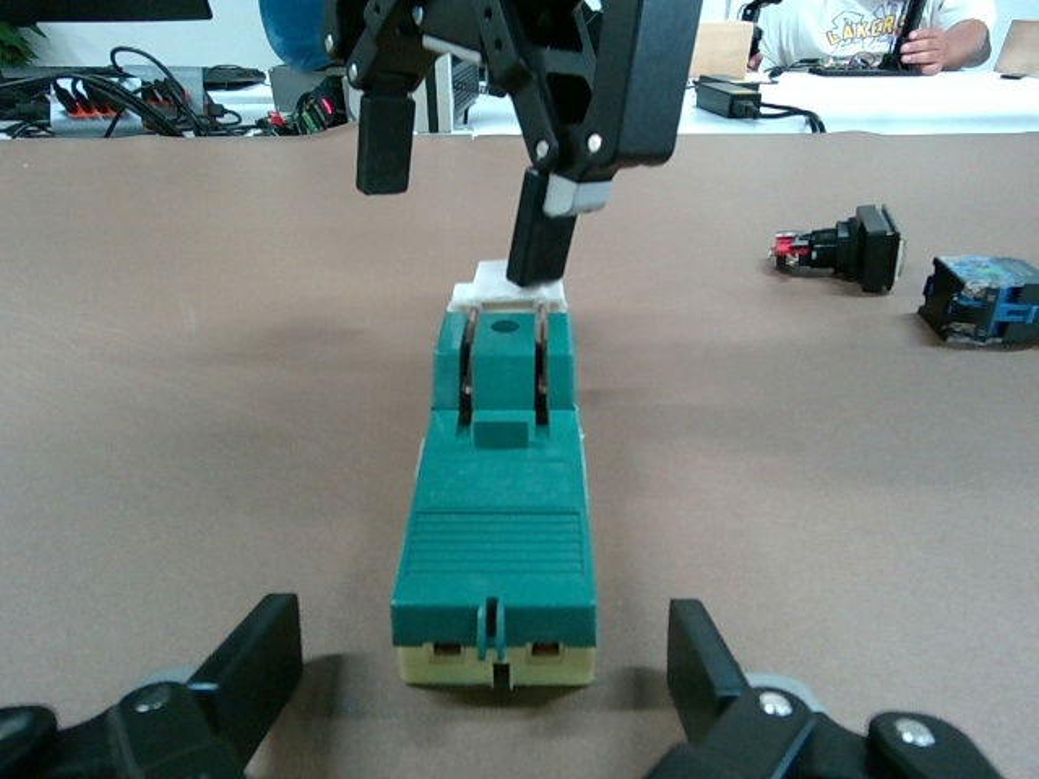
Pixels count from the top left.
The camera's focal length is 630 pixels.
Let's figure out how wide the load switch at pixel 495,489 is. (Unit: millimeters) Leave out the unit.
42
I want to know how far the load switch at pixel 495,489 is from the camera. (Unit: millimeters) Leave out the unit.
155
